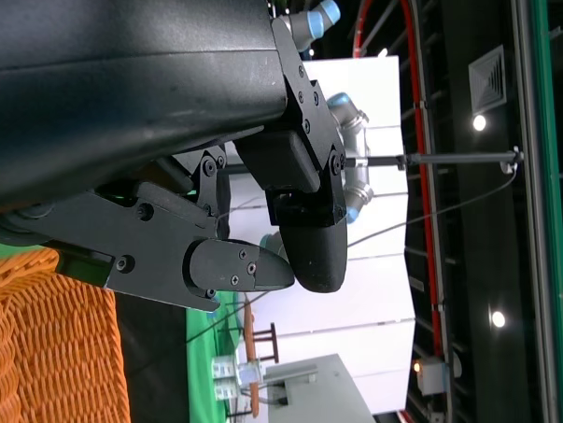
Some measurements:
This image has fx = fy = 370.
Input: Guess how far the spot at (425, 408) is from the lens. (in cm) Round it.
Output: ~428 cm
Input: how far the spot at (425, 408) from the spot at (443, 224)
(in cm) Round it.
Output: ~233 cm
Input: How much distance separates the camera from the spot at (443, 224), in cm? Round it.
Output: ~364 cm
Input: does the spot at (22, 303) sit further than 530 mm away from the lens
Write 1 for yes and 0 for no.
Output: 0
